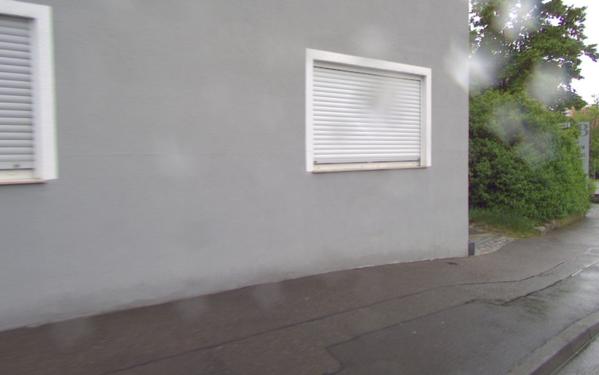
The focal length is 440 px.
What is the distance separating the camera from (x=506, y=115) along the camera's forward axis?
11299mm

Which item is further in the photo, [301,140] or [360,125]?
[360,125]

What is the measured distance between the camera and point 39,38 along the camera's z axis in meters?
3.40

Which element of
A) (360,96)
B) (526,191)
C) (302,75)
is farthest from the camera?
(526,191)

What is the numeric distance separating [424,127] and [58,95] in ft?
15.5

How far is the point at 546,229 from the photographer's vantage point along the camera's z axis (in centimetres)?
959

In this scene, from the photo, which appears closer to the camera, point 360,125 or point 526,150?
point 360,125

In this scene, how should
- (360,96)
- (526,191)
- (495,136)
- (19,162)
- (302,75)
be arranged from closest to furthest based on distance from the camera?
(19,162)
(302,75)
(360,96)
(526,191)
(495,136)

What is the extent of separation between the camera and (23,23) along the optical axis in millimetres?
3363

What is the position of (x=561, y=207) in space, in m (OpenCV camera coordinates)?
(6.22, 0.45, 10.43)

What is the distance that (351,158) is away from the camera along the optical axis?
551 centimetres

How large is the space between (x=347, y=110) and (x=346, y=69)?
1.58 ft

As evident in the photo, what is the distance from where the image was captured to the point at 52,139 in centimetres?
350

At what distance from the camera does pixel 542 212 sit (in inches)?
400

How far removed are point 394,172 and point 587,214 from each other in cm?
1054

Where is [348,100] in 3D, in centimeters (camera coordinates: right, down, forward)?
(61, -106, 544)

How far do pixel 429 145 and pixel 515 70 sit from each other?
547 inches

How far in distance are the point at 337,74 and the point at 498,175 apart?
6.97 m

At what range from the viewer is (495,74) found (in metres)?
18.6

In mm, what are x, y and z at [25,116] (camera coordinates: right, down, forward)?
(-2176, -541, 3421)

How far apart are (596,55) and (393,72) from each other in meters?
15.3

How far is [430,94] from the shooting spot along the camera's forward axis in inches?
246

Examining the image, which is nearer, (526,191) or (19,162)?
(19,162)
